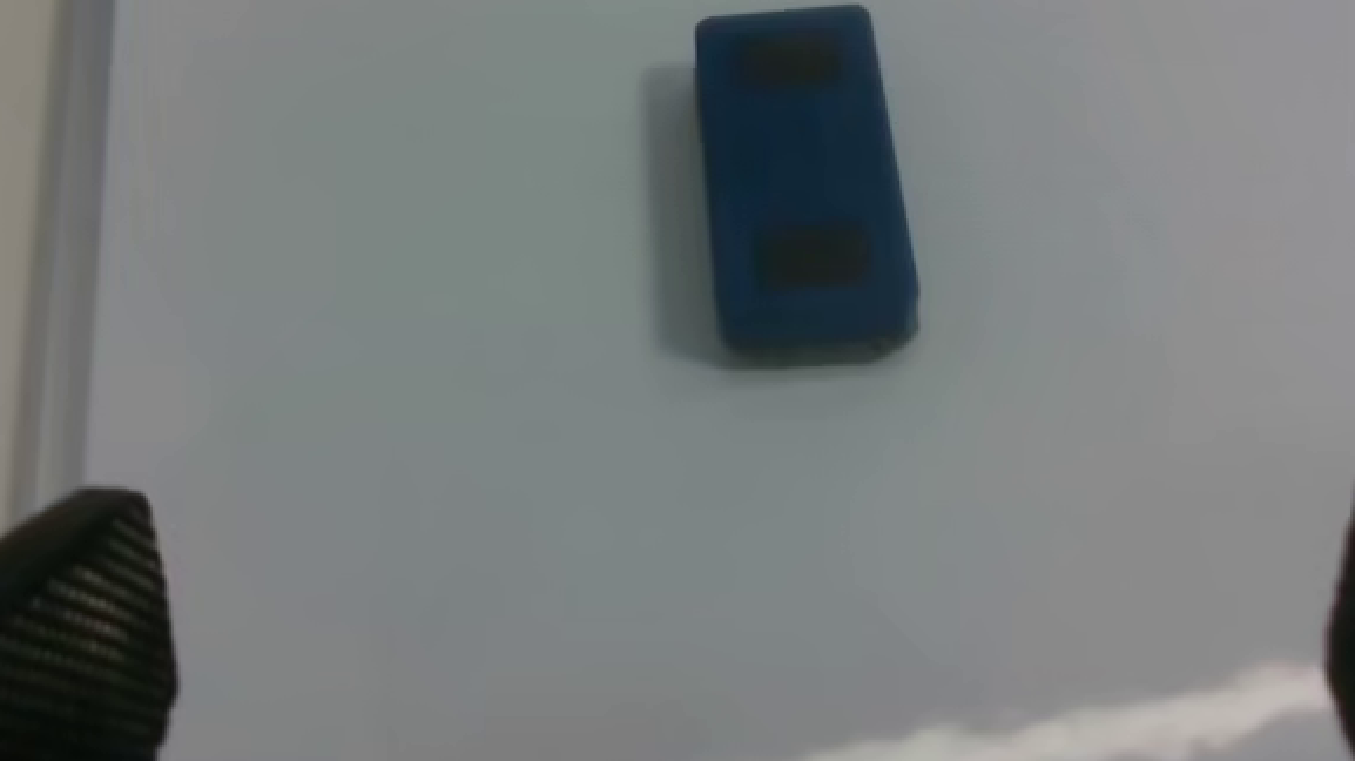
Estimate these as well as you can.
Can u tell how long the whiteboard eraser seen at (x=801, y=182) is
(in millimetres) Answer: 109 mm.
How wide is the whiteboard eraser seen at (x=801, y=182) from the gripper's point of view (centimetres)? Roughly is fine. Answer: 5 cm.
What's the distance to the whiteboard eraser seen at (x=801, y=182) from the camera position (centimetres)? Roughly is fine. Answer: 40 cm.
